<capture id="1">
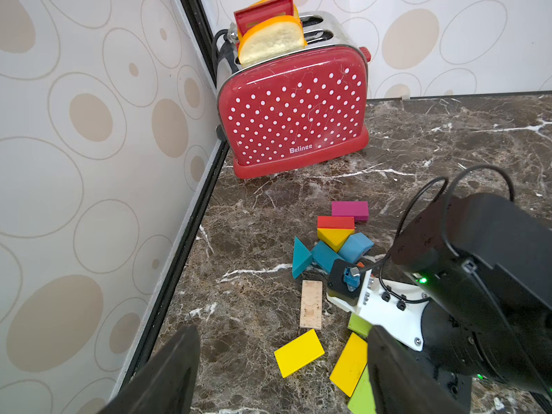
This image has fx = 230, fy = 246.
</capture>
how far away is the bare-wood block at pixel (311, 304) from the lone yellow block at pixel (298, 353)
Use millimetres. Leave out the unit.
59
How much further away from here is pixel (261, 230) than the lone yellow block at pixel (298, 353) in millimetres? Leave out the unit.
123
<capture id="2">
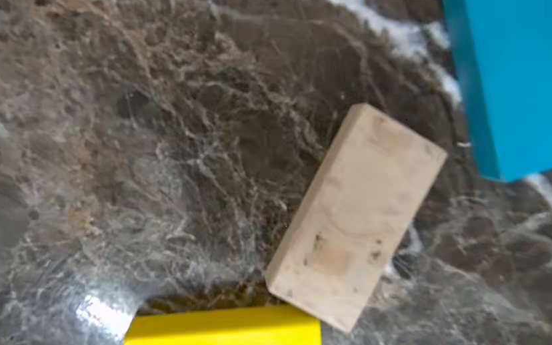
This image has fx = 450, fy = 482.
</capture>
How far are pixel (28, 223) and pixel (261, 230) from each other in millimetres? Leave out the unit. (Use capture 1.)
297
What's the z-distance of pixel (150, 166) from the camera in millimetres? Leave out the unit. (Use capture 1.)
426
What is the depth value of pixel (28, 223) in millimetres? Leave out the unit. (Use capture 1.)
263
